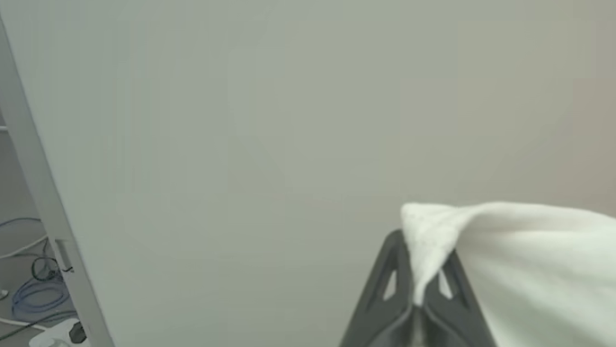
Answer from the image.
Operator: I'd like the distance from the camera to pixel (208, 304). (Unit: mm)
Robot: approximately 387 millimeters
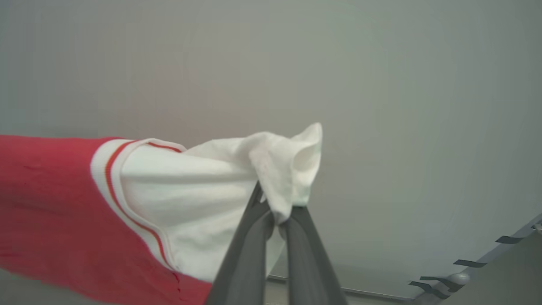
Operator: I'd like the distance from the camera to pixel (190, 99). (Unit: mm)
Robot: approximately 279 millimeters
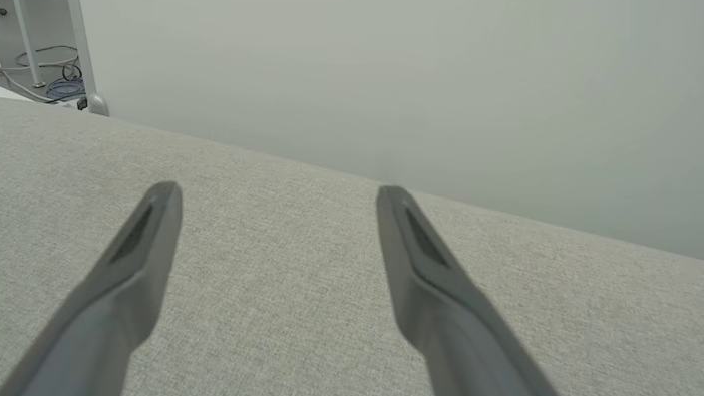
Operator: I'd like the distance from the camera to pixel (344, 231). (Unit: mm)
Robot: approximately 392 millimeters
